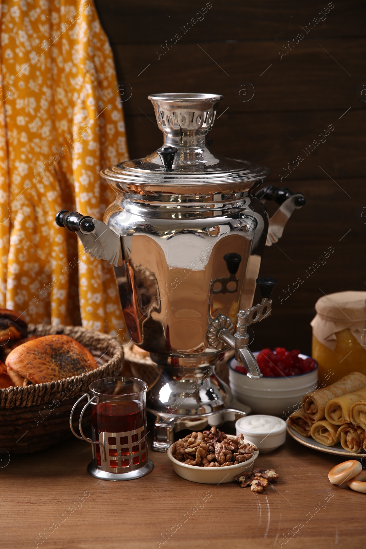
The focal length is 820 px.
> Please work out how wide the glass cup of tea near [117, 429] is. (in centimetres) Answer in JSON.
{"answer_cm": 8.1}
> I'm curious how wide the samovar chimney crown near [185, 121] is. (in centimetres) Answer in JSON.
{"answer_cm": 7.8}
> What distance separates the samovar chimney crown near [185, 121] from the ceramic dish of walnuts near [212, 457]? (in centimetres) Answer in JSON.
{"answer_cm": 37.5}
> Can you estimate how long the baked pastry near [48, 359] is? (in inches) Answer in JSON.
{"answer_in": 3.9}
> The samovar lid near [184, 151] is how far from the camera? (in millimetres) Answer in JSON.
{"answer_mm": 939}
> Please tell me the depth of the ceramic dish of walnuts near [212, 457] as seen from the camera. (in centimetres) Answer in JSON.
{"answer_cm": 88.3}
